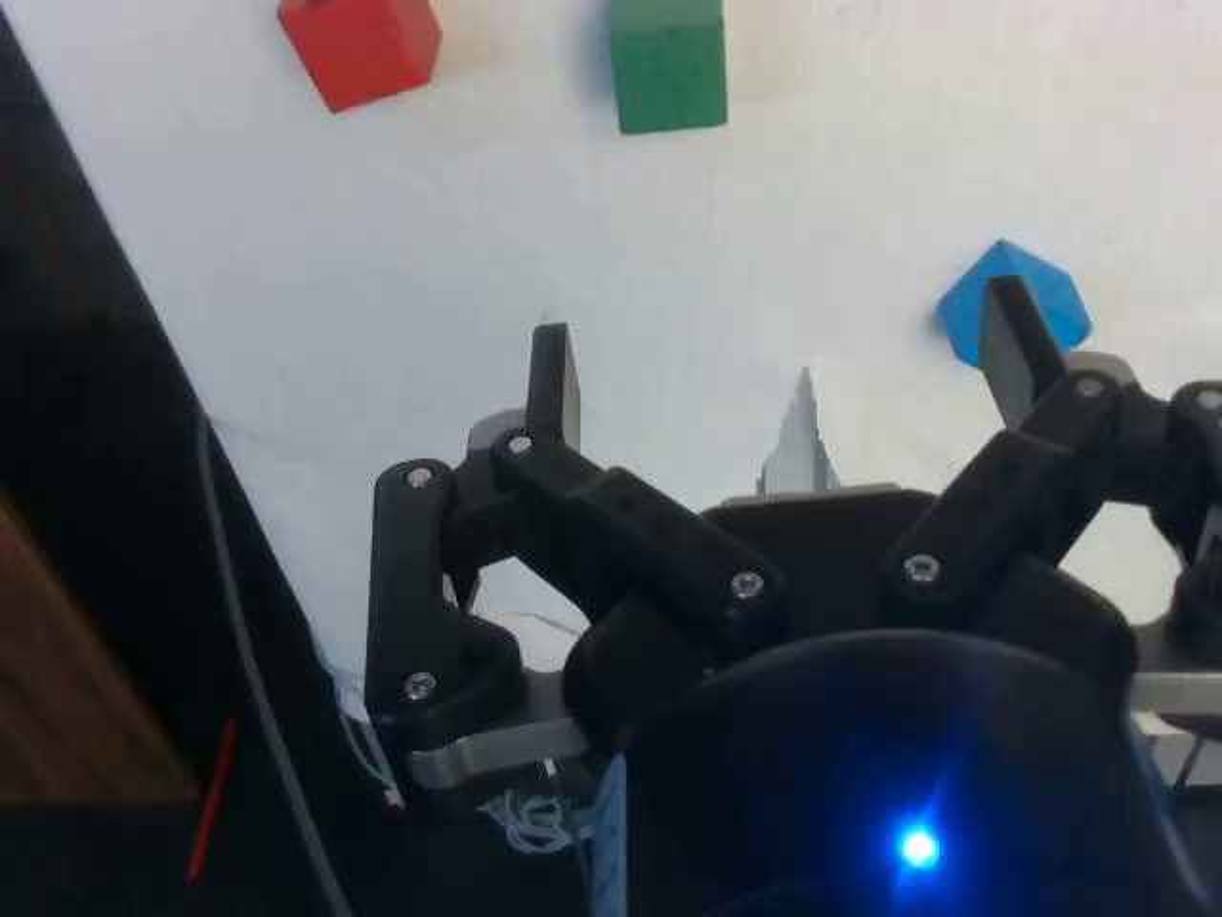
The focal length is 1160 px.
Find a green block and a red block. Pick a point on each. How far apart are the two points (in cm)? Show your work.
Green block: at (671, 67), depth ≈ 49.9 cm
Red block: at (358, 42), depth ≈ 49.4 cm
Difference in the image plane ≈ 13.3 cm
Depth difference = 49.9 - 49.4 = 0.5 cm
Distance = √(difference in the image plane² + depth difference²) = √(13.3² + 0.5²) = 13.3 cm
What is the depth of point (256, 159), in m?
0.595
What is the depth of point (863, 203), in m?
0.603
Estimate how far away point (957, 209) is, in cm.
60.4
